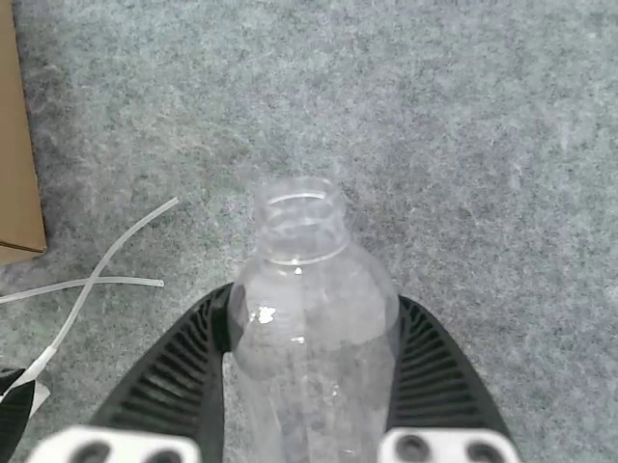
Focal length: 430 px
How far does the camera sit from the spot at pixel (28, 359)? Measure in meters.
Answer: 0.213
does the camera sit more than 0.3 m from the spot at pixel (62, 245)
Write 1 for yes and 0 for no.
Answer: 0
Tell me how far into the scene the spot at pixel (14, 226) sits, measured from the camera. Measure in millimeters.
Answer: 199
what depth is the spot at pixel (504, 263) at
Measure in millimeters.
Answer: 209
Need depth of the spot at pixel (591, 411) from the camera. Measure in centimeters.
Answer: 19.4
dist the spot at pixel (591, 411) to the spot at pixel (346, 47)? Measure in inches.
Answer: 8.4
